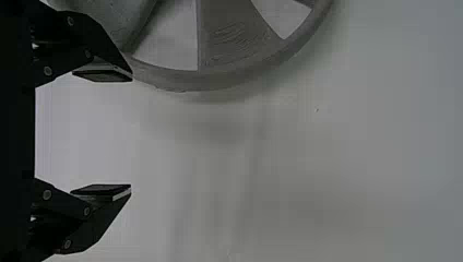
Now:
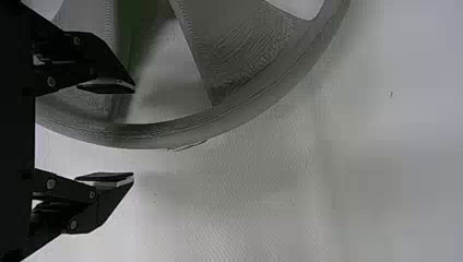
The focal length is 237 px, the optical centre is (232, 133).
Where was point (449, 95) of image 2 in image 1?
[350, 123]
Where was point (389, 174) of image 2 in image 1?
[295, 159]
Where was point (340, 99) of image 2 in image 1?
[284, 100]
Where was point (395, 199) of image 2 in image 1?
[293, 176]
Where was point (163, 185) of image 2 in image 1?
[143, 112]
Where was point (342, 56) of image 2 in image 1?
[297, 72]
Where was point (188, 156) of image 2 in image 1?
[168, 99]
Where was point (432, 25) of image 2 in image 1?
[359, 75]
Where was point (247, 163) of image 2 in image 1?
[207, 119]
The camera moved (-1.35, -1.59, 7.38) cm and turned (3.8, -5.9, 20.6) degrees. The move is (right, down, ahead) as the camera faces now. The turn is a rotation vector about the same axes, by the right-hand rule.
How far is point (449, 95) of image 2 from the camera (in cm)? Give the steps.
Same point in image 1: (350, 123)
Lens distortion: small
Corrected for the turn = (350, 123) rotated by (-3.8, 5.9, -20.6) degrees = (372, 91)
Shift in x = 372 - 449 = -77 px
Pixels from centre = 372 - 232 = 140 px
Depth = (focal length * move right - pixels from centre * move ahead) / shift = (237 * (-1.35) - 140 * 7.38) / (-77) = (-319.95 - 1033.2) / (-77) = -1353.15 / (-77) = 17.6 cm
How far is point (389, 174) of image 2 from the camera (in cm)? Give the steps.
Same point in image 1: (295, 159)
Lens distortion: small
Corrected for the turn = (295, 159) rotated by (-3.8, 5.9, -20.6) degrees = (330, 147)
Shift in x = 330 - 389 = -59 px
Pixels from centre = 330 - 232 = 98 px
Depth = (focal length * move right - pixels from centre * move ahead) / shift = (237 * (-1.35) - 98 * 7.38) / (-59) = (-319.95 - 723.24) / (-59) = -1043.19 / (-59) = 17.7 cm
